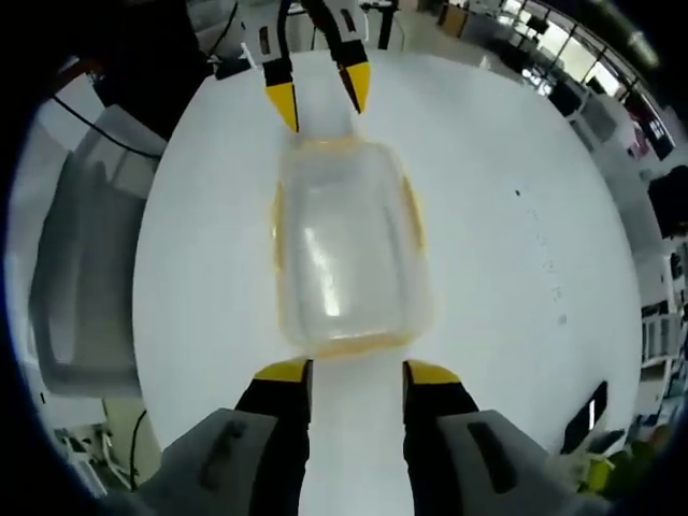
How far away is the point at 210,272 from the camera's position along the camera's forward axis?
0.216 m

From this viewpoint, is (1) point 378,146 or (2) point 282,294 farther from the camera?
(1) point 378,146

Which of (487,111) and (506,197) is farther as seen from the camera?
(487,111)

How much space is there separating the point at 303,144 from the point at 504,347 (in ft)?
1.173

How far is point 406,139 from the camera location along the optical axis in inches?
11.20

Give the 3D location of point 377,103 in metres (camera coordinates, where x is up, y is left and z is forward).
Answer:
(0.260, -0.040, 0.308)

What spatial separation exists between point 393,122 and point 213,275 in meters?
0.322

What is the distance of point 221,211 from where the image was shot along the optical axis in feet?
0.780

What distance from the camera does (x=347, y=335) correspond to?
208mm

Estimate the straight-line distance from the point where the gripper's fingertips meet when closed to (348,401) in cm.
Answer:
10.0

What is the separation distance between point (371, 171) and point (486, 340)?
0.239 m

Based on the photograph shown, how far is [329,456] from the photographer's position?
0.169 metres

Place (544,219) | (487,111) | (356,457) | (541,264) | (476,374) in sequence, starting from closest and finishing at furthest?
(356,457), (476,374), (541,264), (544,219), (487,111)

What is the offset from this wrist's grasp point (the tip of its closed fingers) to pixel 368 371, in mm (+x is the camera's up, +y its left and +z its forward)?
(-48, -3, 71)

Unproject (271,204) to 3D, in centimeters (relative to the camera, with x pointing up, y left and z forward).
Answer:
(6.6, 9.3, 24.3)

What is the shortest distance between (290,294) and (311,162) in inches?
6.37

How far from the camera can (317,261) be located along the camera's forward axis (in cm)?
22.7

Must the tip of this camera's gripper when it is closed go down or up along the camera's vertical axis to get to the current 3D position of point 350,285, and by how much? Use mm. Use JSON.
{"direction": "up", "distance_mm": 33}

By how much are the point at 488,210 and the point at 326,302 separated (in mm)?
235

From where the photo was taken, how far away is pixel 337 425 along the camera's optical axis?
181 mm

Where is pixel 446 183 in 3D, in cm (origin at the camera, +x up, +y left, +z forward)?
(10.2, -12.0, 26.5)

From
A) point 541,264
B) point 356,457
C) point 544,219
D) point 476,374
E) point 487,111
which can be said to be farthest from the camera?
point 487,111

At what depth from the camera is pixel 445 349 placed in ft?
0.681

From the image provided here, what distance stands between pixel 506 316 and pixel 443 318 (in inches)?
3.48

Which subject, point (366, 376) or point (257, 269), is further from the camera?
point (257, 269)

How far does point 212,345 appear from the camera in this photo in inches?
7.64

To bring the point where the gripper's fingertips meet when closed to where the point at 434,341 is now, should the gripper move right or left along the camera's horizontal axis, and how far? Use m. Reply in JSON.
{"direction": "right", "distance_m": 0.071}
